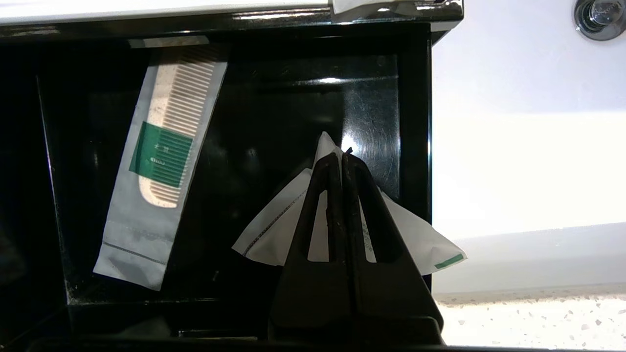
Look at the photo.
Point to an open black box, then give the depth in meters.
Answer: <74, 195>, 0.176 m
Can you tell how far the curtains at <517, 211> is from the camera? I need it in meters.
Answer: no curtains in this image
